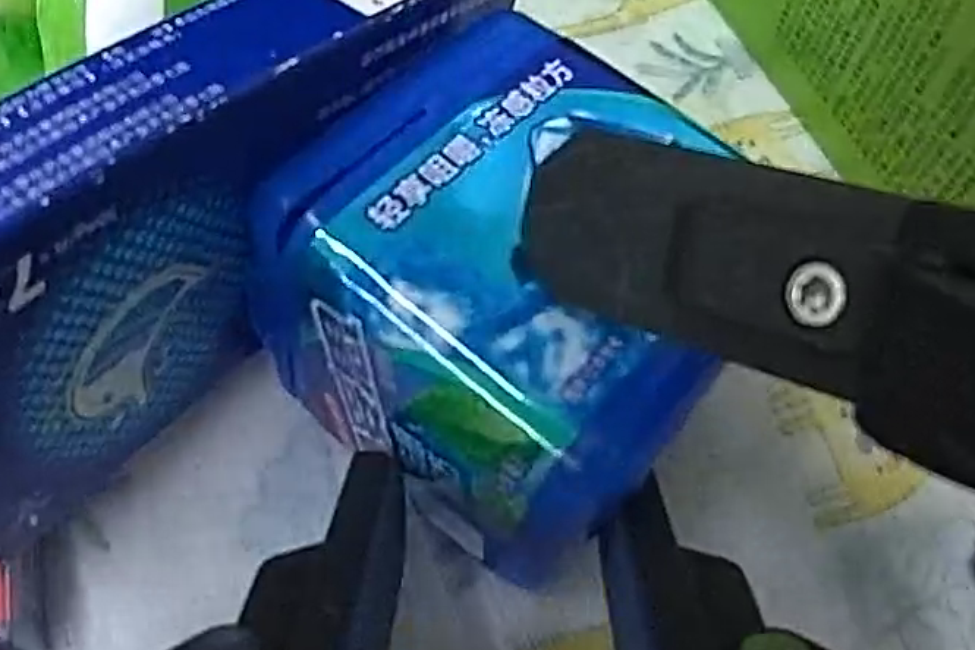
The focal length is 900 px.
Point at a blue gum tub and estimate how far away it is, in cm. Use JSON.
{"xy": [472, 307], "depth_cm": 10.0}
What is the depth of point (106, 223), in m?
0.09
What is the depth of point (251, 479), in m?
0.13
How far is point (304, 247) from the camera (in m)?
0.10
